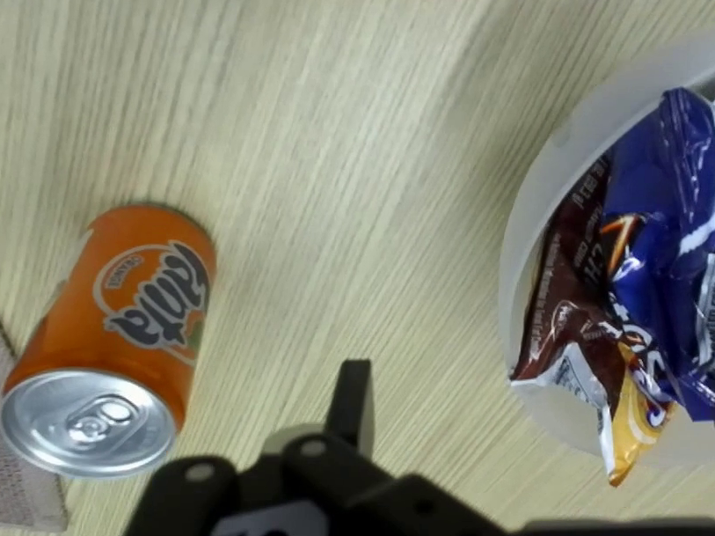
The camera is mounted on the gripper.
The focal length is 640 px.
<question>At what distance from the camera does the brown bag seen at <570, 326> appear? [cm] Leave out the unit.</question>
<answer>24.6</answer>
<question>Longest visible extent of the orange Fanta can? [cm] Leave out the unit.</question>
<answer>11.4</answer>
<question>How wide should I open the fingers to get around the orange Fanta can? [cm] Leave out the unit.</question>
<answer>5.5</answer>
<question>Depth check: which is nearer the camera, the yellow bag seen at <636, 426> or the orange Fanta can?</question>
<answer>orange Fanta can</answer>
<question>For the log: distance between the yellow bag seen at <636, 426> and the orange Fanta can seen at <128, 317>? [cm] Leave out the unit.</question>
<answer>19.9</answer>
